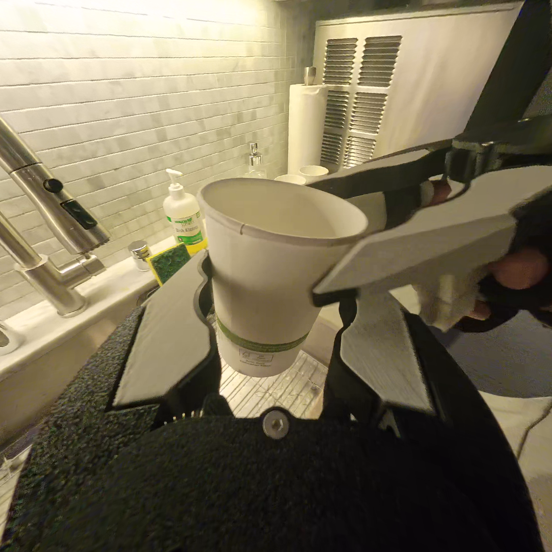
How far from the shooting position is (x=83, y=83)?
1.294 feet

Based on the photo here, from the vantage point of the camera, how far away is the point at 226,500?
41 millimetres

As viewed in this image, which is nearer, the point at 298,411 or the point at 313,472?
the point at 313,472

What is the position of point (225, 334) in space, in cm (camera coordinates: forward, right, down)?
(14.5, -3.2, 3.7)

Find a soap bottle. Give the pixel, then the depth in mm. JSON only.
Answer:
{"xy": [183, 215], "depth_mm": 521}

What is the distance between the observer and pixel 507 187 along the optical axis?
82 mm

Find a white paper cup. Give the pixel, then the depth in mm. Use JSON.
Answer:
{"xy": [262, 283], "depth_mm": 105}

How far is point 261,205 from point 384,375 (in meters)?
0.13

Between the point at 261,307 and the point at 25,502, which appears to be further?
the point at 261,307

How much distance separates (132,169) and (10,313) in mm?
370

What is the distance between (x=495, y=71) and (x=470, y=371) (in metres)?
1.32

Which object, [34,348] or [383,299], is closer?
[383,299]

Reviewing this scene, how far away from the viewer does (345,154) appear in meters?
0.82

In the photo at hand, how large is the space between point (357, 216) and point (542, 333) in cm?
202.8

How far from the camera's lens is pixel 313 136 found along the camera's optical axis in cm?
73.2

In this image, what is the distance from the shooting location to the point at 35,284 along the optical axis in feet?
1.29

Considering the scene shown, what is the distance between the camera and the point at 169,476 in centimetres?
4.4

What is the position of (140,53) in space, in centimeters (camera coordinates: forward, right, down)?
(43.5, -25.5, -41.9)

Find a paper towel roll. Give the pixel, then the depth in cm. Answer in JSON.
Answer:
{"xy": [304, 128], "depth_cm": 71.4}

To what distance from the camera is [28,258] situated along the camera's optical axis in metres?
0.37
